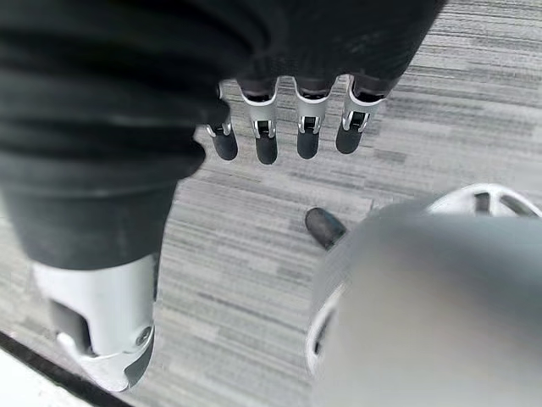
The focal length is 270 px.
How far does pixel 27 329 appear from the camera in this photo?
0.846 meters

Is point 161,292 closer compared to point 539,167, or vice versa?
point 539,167

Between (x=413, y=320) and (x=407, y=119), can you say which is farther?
(x=407, y=119)

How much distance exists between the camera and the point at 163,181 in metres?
0.061

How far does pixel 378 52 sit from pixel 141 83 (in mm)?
65

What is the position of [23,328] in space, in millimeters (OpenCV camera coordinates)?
(-753, 360, 851)

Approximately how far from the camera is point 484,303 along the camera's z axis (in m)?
0.100

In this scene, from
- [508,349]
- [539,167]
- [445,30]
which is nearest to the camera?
[508,349]

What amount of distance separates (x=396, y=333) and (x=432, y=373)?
1.8 centimetres

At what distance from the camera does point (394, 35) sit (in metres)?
0.067

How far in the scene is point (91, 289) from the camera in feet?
0.214

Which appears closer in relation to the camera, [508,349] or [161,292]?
[508,349]

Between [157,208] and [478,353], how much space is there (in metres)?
0.117

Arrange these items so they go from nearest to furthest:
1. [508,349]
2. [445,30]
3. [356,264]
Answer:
[508,349]
[356,264]
[445,30]

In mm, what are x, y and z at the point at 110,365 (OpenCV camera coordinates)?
(-48, 49, 88)

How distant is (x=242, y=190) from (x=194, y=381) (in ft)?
1.643

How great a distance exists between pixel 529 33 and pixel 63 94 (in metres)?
0.884

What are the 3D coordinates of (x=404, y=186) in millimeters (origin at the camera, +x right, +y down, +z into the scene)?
(321, -64, 588)

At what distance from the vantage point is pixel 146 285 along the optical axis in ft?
0.255

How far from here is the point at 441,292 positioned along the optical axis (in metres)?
0.111

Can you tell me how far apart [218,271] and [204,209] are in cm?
17.1

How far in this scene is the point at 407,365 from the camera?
10.6 centimetres

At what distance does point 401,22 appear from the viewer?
62 millimetres
